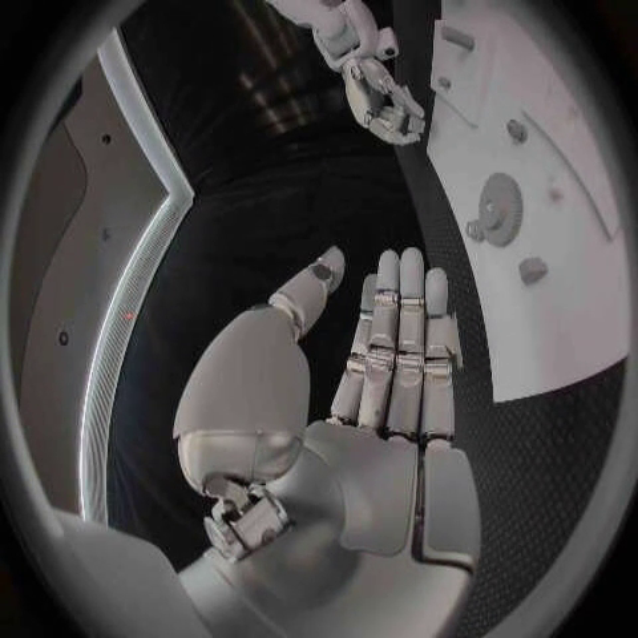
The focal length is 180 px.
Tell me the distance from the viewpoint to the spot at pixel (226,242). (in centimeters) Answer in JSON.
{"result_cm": 107.3}
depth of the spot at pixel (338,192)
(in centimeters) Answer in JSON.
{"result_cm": 102.3}
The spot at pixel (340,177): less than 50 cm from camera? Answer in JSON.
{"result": false}
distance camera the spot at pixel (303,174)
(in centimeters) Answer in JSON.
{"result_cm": 119.2}
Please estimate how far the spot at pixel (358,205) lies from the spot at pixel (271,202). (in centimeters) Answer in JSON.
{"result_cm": 60.4}
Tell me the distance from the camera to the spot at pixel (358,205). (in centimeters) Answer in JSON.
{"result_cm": 93.9}
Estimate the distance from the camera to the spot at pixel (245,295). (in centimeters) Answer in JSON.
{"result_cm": 86.6}
